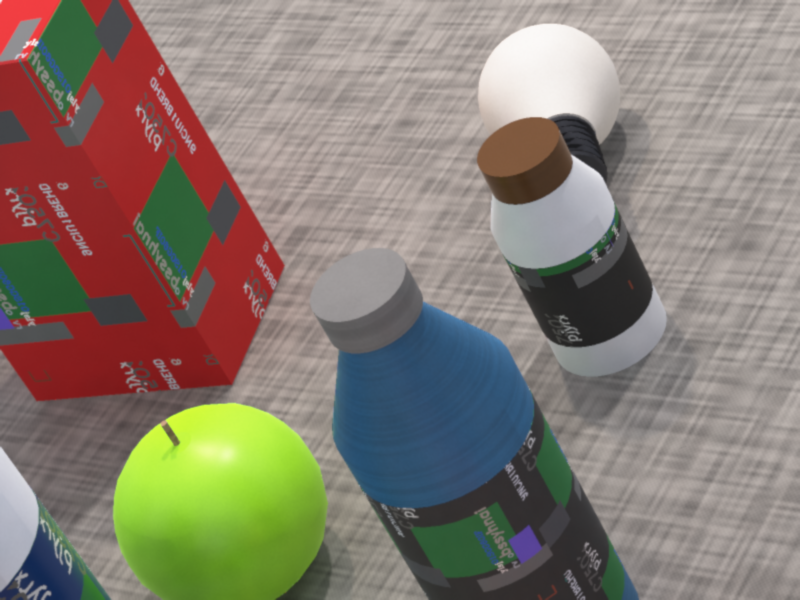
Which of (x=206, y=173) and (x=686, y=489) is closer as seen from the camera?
(x=686, y=489)

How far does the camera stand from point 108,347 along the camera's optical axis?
1.005m

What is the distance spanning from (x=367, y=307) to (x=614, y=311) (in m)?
0.186

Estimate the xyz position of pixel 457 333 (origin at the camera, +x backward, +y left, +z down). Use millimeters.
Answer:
(-756, -17, 10)

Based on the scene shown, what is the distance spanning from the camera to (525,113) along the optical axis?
97.8 cm

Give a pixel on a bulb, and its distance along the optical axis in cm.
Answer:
[553,87], 97.7 cm

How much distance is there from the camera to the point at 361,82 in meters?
1.118

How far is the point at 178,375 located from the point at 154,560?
14.9 centimetres

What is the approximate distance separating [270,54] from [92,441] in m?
0.234

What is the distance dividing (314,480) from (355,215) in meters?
0.192

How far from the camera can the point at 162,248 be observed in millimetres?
965

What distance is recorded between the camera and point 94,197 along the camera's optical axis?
0.943 metres

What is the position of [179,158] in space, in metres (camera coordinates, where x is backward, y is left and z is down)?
(-0.981, 0.083, -0.054)

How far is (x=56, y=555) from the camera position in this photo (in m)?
0.781

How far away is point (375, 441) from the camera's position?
0.754 metres

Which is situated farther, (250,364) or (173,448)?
(250,364)

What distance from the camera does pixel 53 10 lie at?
0.918m

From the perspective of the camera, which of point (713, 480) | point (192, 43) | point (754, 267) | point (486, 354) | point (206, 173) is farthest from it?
point (192, 43)
